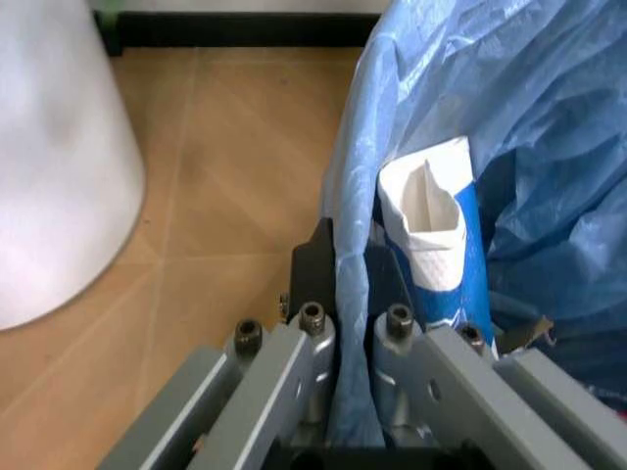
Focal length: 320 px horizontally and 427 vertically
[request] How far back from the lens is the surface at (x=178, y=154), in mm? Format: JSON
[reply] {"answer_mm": 590}
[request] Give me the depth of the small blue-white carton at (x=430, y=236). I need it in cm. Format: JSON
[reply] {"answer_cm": 14.5}
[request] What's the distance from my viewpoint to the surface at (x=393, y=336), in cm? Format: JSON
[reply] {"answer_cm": 8.8}
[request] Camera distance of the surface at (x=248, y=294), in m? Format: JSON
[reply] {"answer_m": 0.486}
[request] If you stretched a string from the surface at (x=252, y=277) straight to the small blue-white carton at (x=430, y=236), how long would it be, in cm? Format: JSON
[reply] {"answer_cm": 38.5}
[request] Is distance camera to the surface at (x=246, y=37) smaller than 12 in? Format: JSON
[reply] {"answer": false}
